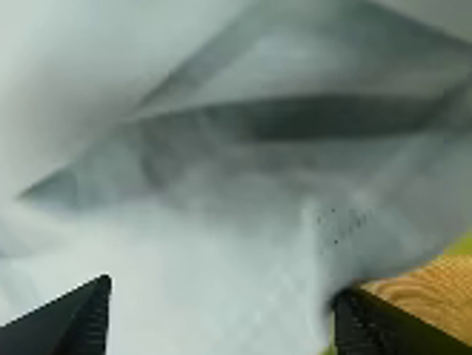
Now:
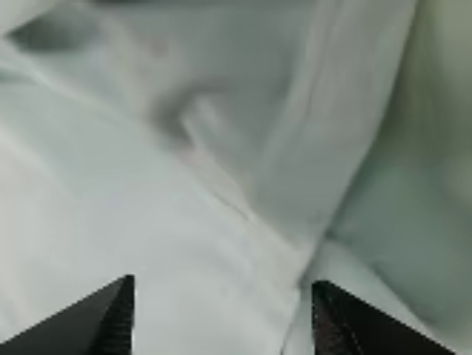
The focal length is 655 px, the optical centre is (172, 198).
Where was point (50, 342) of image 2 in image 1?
on the gripper
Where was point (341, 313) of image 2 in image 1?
on the gripper
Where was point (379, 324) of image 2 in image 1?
on the gripper
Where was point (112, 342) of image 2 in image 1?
on the gripper
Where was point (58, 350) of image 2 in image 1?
on the gripper
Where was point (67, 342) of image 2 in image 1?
on the gripper
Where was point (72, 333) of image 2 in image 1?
on the gripper
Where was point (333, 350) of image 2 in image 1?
on the gripper
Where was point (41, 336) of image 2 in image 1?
on the gripper
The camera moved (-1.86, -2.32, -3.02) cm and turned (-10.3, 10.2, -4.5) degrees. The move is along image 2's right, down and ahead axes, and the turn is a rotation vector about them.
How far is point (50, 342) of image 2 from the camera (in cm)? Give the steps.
Match in image 1: it moves with the camera, so can't triangulate
Estimated depth ≈ 12.3 cm
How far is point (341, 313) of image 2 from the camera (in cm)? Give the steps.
Match in image 1: it moves with the camera, so can't triangulate
Estimated depth ≈ 14.2 cm
